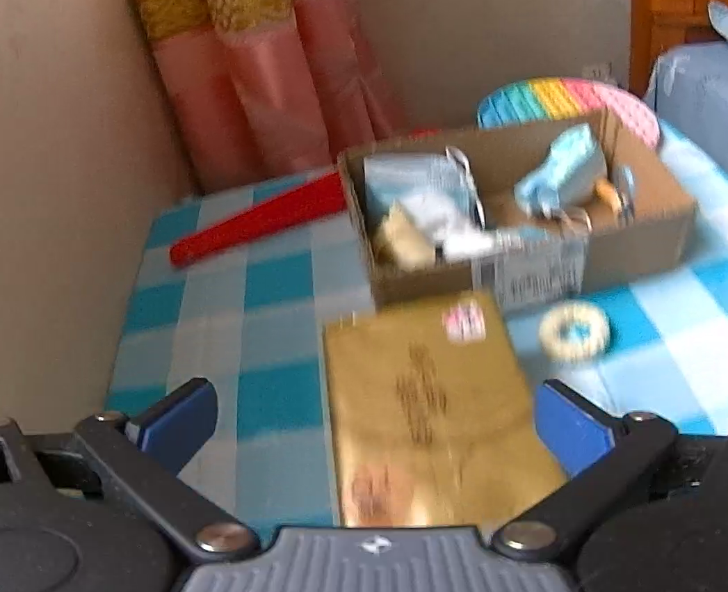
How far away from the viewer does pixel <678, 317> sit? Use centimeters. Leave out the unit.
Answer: 30.4
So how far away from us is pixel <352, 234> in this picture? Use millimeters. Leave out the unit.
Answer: 432
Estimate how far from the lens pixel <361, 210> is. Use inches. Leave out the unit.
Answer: 15.6
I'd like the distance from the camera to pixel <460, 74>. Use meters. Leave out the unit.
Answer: 1.125
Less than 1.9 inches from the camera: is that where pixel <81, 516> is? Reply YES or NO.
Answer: NO
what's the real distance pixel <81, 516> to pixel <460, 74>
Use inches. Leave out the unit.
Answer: 48.3
